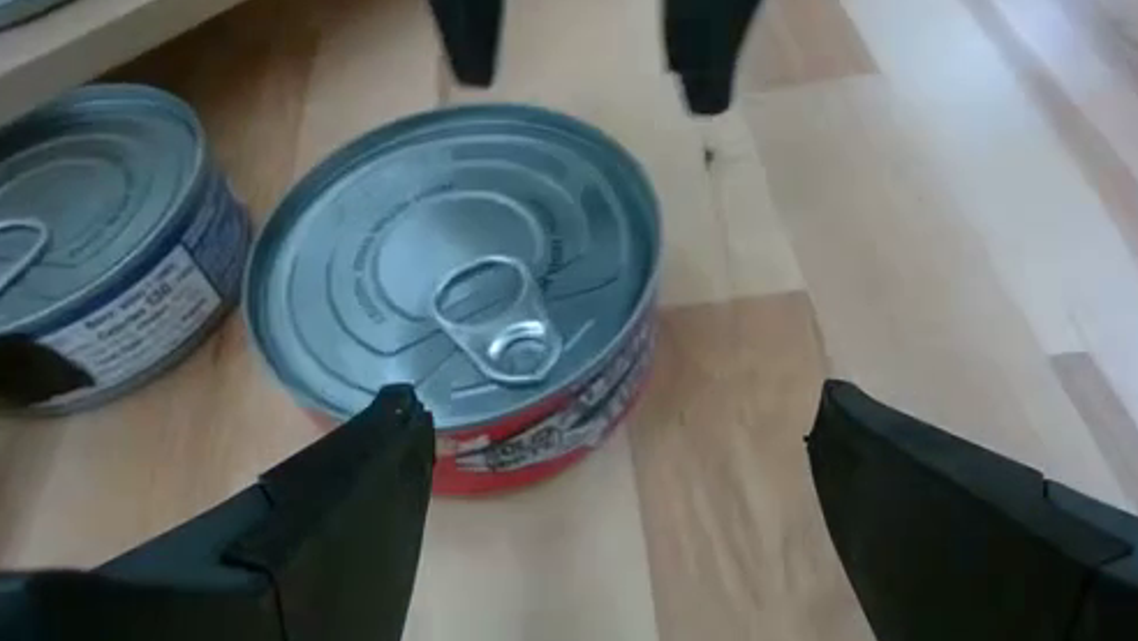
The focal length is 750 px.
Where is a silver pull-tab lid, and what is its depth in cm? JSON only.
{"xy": [510, 341], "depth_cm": 13.6}
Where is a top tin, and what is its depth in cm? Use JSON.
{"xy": [17, 227], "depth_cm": 17.9}
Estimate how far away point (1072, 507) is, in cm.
6.7
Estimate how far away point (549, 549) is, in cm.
14.5
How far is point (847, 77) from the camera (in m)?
0.22
